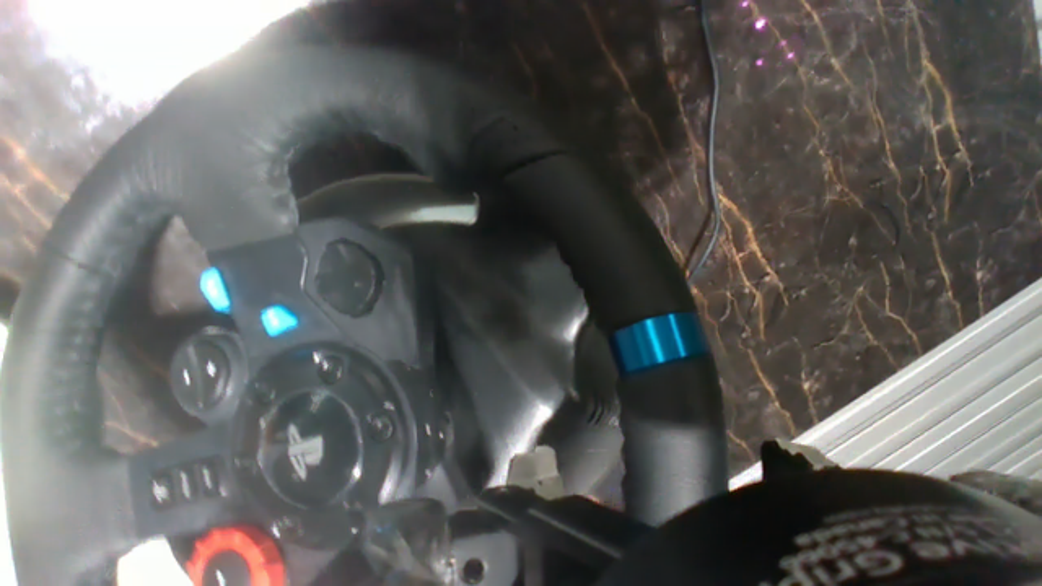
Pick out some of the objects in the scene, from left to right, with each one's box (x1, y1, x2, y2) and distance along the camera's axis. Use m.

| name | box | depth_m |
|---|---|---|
| black racing steering wheel | [0, 47, 728, 584] | 0.259 |
| thin black cable | [685, 0, 721, 280] | 0.453 |

